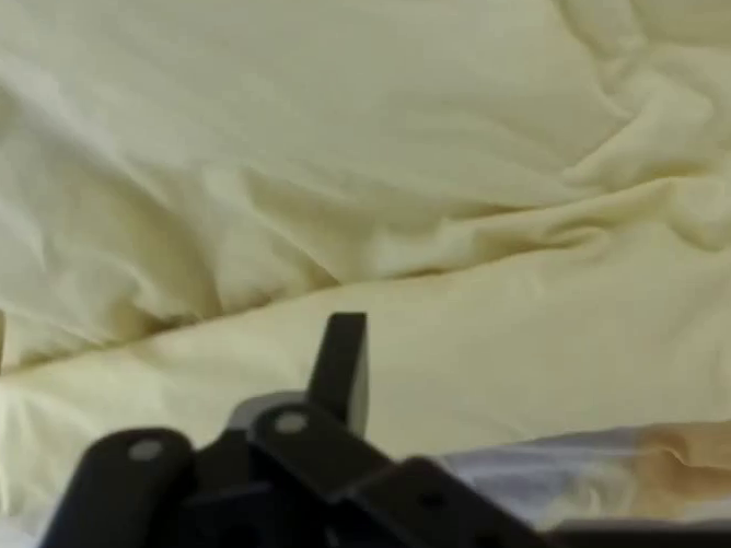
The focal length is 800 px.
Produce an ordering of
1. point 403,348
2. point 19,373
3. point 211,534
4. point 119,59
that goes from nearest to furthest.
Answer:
point 211,534 → point 119,59 → point 403,348 → point 19,373

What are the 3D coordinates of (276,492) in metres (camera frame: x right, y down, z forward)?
(-0.012, 0.030, 0.112)

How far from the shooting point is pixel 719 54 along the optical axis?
0.415 metres

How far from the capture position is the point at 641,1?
1.338ft

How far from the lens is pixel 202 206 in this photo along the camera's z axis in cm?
44.7

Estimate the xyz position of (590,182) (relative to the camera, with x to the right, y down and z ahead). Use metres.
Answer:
(0.124, -0.051, 0.435)

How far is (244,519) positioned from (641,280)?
365 mm

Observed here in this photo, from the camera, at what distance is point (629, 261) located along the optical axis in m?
0.436

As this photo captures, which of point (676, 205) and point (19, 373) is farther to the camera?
point (19, 373)

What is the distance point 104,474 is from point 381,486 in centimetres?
3.7

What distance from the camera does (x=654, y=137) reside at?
428mm

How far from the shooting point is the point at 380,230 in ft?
1.478

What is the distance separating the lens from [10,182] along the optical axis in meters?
0.441

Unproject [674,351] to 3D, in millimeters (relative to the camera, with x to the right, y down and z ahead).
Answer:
(174, 44, 442)

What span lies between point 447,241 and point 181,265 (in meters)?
0.153

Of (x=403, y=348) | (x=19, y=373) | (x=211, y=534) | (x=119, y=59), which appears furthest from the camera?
(x=19, y=373)

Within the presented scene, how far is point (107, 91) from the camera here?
1.355 ft

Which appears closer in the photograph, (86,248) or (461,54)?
(461,54)

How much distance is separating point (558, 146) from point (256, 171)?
0.164 m

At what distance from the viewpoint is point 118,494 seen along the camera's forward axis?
10.1cm

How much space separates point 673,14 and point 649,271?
0.453ft

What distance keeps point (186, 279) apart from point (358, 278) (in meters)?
0.099

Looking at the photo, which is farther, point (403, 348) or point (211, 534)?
point (403, 348)
